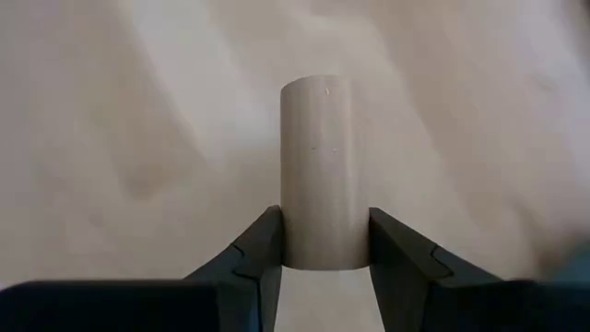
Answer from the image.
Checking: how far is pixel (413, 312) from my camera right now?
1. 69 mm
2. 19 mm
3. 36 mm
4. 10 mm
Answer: 1
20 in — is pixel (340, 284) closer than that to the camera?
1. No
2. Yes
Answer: 2
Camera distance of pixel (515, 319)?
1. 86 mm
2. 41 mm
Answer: 2
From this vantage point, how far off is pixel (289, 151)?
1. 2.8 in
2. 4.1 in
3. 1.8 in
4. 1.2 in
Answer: 2
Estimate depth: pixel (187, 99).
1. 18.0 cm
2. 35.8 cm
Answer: 1
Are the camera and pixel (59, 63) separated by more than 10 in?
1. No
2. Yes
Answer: 1
